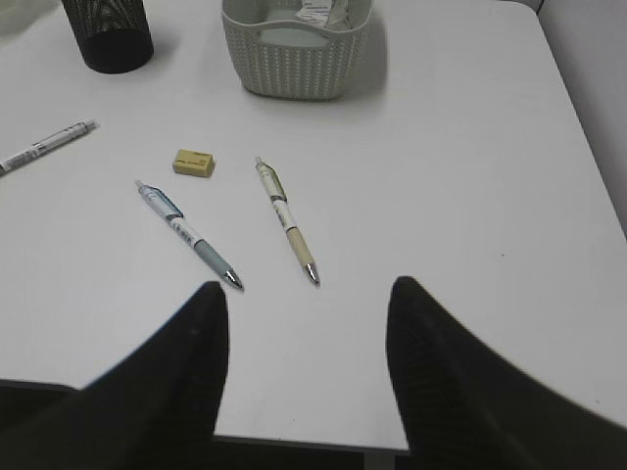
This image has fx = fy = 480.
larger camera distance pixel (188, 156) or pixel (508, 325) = pixel (188, 156)
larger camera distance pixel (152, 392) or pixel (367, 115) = pixel (367, 115)
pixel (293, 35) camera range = 46 cm
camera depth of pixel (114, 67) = 52 cm
